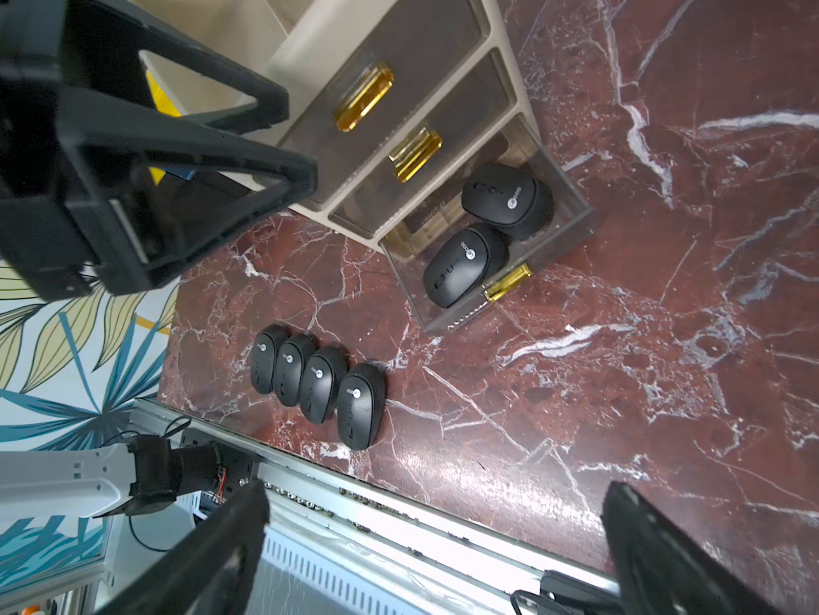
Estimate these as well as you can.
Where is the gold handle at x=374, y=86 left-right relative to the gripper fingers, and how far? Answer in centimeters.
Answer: 4.1 centimeters left
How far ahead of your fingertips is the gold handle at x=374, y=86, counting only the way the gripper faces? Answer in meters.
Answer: 0.205 meters
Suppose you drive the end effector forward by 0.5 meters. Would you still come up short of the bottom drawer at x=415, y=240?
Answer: no
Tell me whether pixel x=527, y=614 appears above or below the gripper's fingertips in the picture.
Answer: below
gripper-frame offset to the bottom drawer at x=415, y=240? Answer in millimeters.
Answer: 25 millimeters left, 45 millimeters down, 373 millimeters forward
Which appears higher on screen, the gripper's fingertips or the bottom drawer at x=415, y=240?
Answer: the bottom drawer at x=415, y=240
